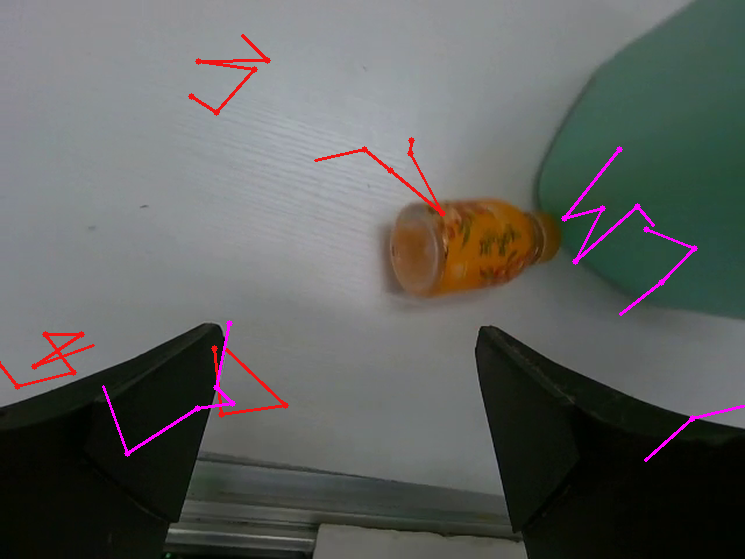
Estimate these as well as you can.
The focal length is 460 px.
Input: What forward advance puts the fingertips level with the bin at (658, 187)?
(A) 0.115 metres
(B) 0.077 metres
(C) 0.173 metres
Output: A
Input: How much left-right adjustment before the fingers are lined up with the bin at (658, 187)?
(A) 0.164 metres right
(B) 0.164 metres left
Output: A
